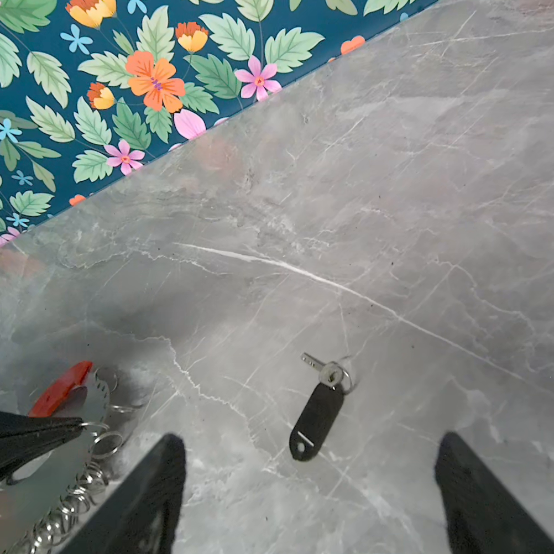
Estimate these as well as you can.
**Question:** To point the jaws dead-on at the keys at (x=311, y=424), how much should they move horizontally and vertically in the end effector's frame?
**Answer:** right by 5 millimetres, down by 116 millimetres

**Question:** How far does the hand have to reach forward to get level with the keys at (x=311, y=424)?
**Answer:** 99 millimetres

